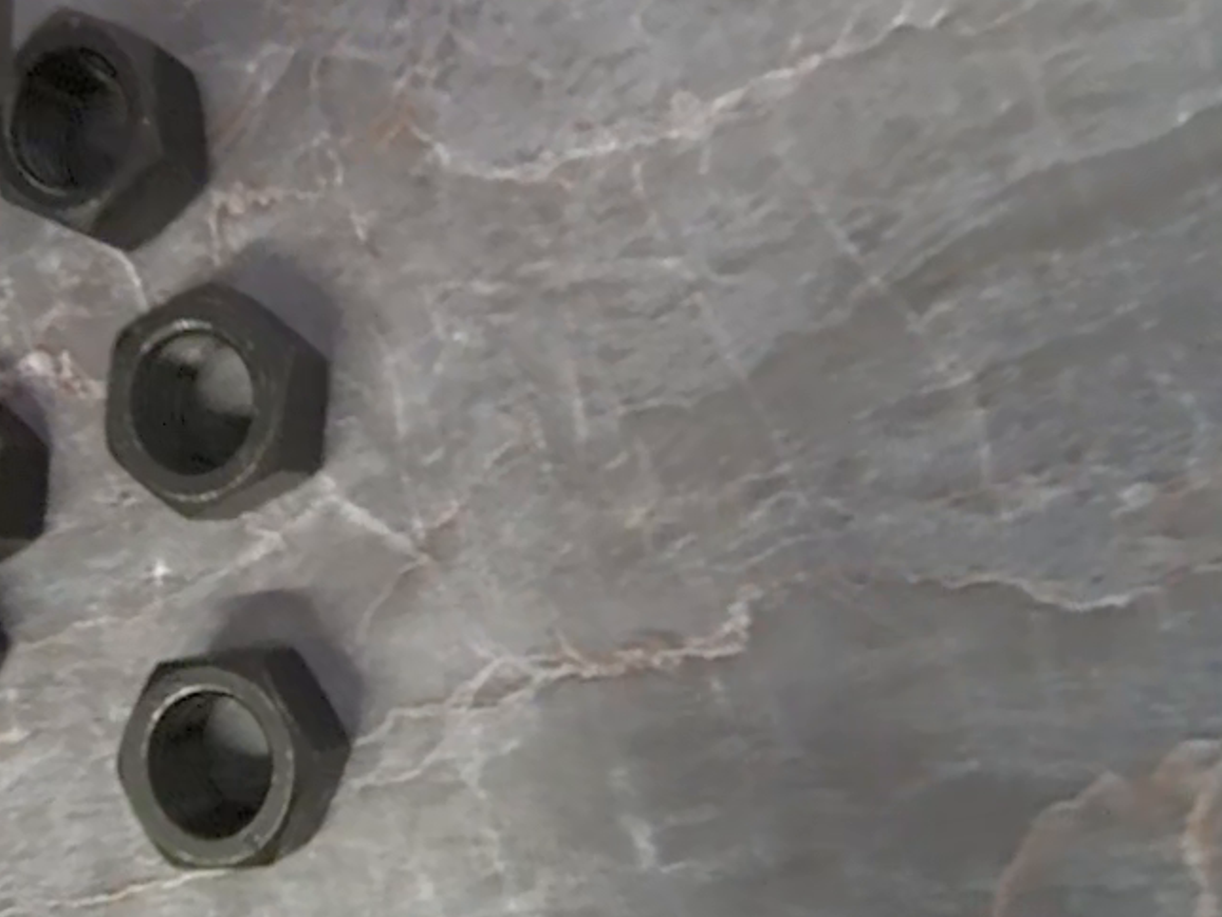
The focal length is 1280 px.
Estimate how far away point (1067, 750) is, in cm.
13.7
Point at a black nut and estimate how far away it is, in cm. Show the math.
Location: (228, 741)
Opposite edges: (121, 785), (345, 734)
Size in pixels = sqrt((345 - 121)**2 + (785 - 734)**2) = 230 px
True size ~ 2.7 cm
Distance = focal length * true size / size in pixels = 1280 * 2.7 / 230 = 15.0 cm
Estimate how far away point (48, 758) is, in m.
0.17
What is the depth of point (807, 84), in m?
0.14
